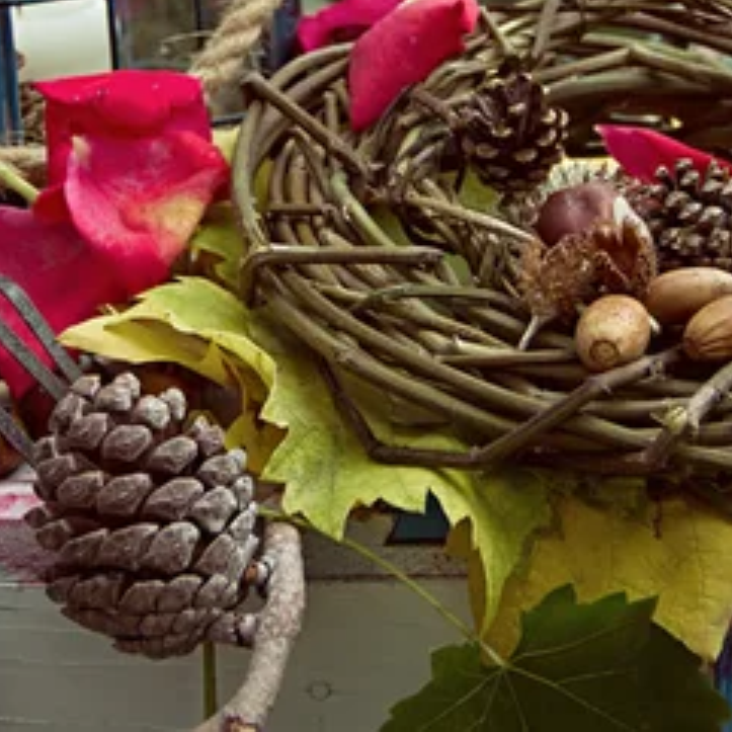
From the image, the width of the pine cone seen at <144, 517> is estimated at 0.052 meters.
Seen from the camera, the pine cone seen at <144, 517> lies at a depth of 0.755 meters.
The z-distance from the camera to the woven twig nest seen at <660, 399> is 0.788 meters.
